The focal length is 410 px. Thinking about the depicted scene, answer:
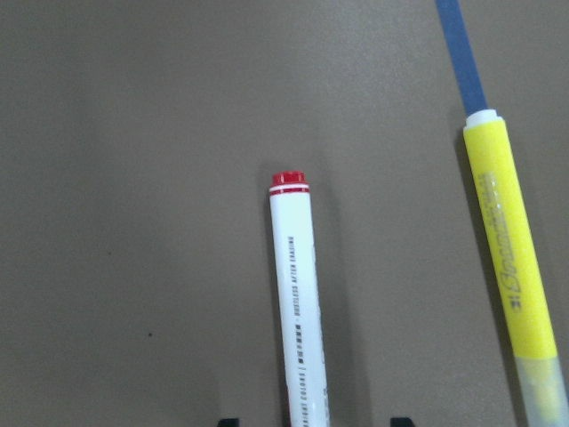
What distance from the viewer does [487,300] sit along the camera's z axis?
16.8cm

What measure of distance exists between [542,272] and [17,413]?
0.216 metres

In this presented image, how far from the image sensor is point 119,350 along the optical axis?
0.161 metres

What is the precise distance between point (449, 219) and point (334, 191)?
49 millimetres

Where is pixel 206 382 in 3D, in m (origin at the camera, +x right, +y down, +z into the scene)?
(-0.030, 0.065, 0.162)

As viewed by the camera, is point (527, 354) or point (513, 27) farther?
point (513, 27)

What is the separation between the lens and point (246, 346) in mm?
163

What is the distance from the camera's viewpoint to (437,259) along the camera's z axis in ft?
0.553

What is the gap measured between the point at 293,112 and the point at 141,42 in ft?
0.230

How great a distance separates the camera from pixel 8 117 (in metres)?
0.168

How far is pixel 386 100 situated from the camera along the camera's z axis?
6.84 inches

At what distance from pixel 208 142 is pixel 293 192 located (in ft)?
0.143

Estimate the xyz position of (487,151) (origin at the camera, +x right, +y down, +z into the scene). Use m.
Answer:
(0.079, -0.025, 0.161)

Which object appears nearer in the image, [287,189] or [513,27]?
[287,189]

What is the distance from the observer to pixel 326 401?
150 mm

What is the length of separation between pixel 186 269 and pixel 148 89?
0.076 metres

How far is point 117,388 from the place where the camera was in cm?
16.0

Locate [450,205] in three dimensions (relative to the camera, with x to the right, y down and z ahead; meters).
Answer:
(0.069, -0.004, 0.171)

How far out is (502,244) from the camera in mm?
160

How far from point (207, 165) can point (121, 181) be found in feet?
0.116
